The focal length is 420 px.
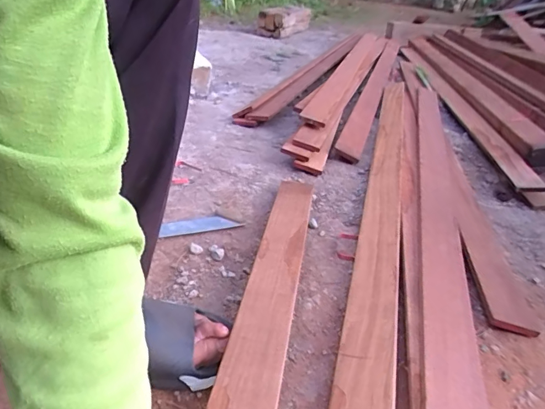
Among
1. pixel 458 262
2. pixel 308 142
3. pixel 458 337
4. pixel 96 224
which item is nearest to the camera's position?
pixel 96 224

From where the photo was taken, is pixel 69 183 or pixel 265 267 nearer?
pixel 69 183

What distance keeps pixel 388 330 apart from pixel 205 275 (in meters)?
0.268

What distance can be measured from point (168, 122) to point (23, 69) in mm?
195

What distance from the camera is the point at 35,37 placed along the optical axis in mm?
197

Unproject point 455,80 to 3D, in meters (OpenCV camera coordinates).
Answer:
(0.784, -0.528, 1.806)

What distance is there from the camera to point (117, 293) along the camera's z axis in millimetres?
242

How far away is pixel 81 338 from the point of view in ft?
0.746

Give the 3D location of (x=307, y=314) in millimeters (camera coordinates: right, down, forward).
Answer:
(48, 149, 571)

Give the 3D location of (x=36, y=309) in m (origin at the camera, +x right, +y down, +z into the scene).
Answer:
(-0.129, 0.057, 0.231)

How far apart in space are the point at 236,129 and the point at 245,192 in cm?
34.5

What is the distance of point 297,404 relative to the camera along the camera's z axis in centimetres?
45.7

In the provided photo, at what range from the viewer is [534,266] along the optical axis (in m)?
0.723

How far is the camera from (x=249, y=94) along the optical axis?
4.441 feet

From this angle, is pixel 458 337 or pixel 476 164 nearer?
pixel 458 337

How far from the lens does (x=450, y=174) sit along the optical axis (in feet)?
3.006

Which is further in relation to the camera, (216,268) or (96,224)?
(216,268)

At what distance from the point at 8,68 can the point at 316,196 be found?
67.8cm

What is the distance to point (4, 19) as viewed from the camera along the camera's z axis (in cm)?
18.6

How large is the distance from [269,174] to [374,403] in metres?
0.546

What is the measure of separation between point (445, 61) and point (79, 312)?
217.5 cm

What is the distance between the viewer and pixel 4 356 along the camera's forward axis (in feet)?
0.767

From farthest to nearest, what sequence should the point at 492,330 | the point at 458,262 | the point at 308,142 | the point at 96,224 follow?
1. the point at 308,142
2. the point at 458,262
3. the point at 492,330
4. the point at 96,224
